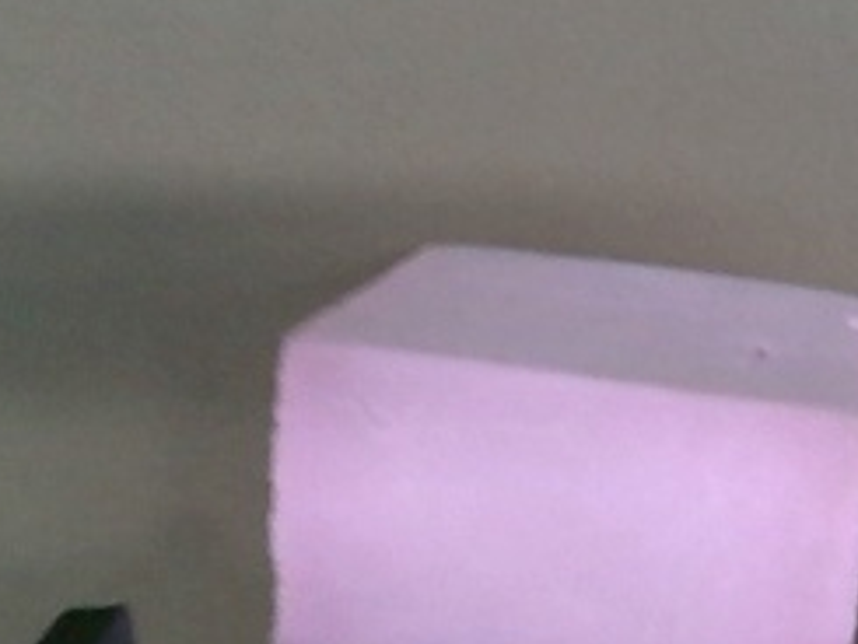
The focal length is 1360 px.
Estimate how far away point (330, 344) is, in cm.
13.9
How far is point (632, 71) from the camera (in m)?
0.195
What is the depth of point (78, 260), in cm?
21.1
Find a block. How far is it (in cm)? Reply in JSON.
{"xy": [572, 488], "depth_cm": 13.5}
